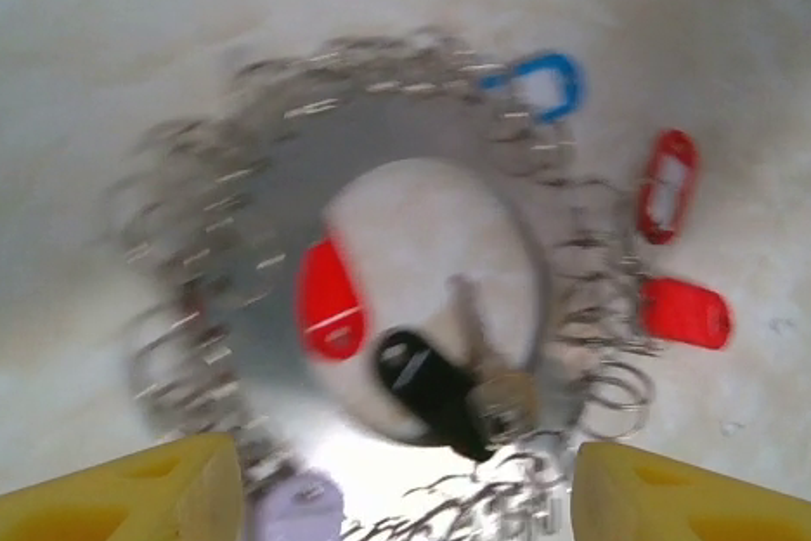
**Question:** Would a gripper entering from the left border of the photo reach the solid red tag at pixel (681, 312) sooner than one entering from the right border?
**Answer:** no

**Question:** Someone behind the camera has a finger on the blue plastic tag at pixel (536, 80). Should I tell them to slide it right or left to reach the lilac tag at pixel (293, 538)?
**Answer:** left

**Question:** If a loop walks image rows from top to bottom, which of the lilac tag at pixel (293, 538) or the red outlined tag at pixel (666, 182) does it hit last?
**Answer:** the lilac tag

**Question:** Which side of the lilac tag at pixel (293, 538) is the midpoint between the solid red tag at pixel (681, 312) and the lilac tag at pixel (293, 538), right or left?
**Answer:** right

